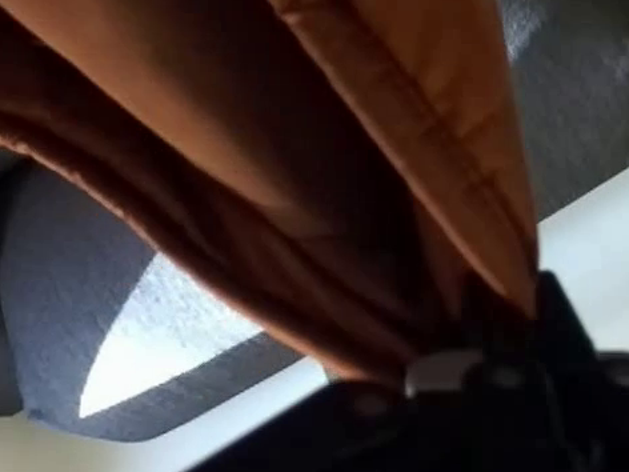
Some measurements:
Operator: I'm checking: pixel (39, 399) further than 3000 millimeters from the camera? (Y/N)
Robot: N
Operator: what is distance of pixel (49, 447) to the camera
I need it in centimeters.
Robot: Approximately 163.7 centimeters.
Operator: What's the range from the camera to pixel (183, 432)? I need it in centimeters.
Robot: Approximately 158.2 centimeters.
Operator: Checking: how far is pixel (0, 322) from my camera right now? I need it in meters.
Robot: Around 1.348 meters.
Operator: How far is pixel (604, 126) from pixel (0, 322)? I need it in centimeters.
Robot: It's about 83.8 centimeters.
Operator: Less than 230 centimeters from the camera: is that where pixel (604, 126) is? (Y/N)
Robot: Y
